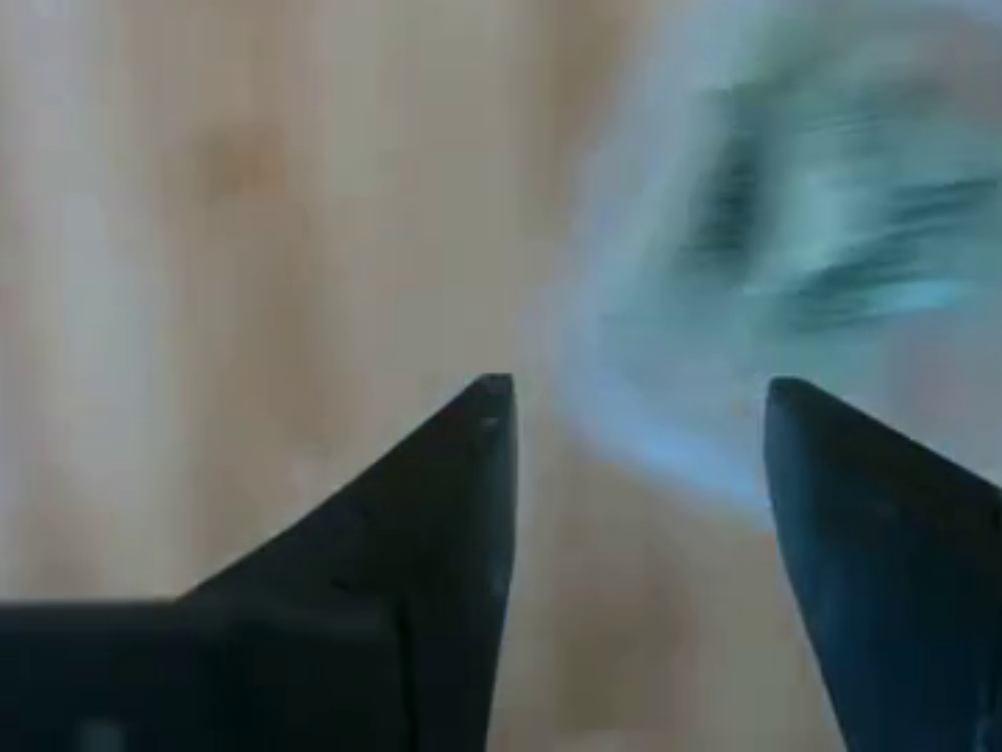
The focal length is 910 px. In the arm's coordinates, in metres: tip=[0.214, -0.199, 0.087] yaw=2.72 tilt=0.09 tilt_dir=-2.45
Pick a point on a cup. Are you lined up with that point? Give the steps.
Cup: at (889, 224)
Spot straight below the gripper: (594, 244)
Offset right in the image ≈ 0.062 m
Offset up in the image ≈ 0.005 m
Image right, in the arm's axes = (cos(yaw), sin(yaw)) = (cos(2.72), sin(2.72)) = (-0.912, 0.409)
Image up, in the arm's axes = (-sin(yaw), cos(yaw)) = (-0.409, -0.912)
Move = offset right * image right + offset up * image up = 0.062 * (-0.912, 0.409) + 0.005 * (-0.409, -0.912) = (-0.059, 0.021) m
Goal = tip + move = (0.214, -0.199) + (-0.059, 0.021) = (0.155, -0.178) m
Length of the move = sqrt((-0.059)^2 + 0.021^2) = 0.063 m
Lined up (within 0.02 m)? 0.063 >= 0.02, so no
